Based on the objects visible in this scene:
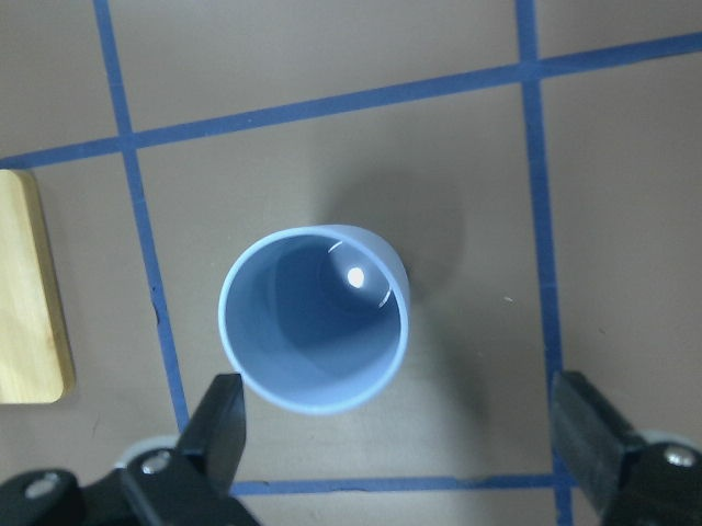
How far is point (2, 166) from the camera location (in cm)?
33.5

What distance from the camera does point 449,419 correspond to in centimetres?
31.3

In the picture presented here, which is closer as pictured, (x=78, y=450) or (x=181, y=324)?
(x=181, y=324)

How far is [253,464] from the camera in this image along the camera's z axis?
1.123 ft

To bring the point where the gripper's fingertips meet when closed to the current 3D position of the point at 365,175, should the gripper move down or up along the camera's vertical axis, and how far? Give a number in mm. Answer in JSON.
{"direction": "up", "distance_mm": 88}

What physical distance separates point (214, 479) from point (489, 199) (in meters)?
0.218

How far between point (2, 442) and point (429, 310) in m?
0.330

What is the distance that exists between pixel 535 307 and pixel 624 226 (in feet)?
0.210

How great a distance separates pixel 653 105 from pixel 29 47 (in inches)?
14.36

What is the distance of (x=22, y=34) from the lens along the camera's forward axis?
0.316 m

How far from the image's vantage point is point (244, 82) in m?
0.297

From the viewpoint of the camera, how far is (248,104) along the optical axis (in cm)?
29.9

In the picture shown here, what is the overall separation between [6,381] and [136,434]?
0.322 feet

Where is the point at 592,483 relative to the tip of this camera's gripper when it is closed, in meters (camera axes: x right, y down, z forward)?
(0.042, 0.012, -0.042)

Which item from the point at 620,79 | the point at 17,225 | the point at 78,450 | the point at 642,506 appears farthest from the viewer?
the point at 78,450

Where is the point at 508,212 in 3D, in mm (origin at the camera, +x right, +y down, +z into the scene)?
(82, -27, 285)

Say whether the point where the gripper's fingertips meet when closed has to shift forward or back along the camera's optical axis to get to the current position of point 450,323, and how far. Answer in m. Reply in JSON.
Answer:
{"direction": "forward", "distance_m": 0.143}

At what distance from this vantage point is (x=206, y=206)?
31.5cm

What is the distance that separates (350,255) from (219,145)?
0.102 metres

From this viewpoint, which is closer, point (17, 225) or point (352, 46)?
point (352, 46)

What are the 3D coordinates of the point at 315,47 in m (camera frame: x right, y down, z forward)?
(-0.025, -0.120, 0.287)

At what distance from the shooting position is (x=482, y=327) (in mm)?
299

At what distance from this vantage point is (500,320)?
296 mm

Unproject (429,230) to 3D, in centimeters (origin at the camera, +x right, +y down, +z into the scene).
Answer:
(4.0, -1.8, 29.4)

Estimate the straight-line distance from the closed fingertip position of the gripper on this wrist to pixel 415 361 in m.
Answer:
0.154

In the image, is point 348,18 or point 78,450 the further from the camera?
point 78,450

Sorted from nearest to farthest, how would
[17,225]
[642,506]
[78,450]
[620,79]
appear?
[642,506] < [620,79] < [17,225] < [78,450]
